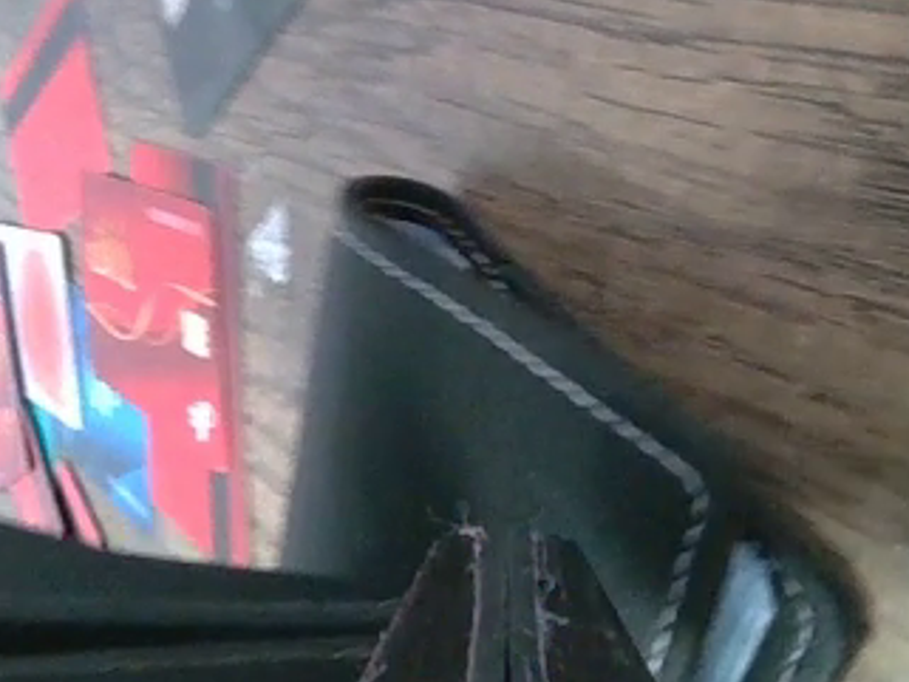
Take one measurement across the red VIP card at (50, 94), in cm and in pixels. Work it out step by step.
Physical span ≈ 5.6 cm
Edges: (39, 20), (70, 224)
Apparent span = sqrt((70 - 39)^2 + (224 - 20)^2) = 206 px
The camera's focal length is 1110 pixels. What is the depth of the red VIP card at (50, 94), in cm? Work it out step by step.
Distance = focal length * physical span / apparent span = 1110 * 5.6 / 206 = 30.2 cm
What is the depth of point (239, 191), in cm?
20.4
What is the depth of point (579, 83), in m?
0.126
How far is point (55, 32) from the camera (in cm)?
28.5
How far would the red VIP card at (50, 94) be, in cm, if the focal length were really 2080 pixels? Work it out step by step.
Distance = focal length * physical span / apparent span = 2080 * 5.6 / 206 = 56.5 cm
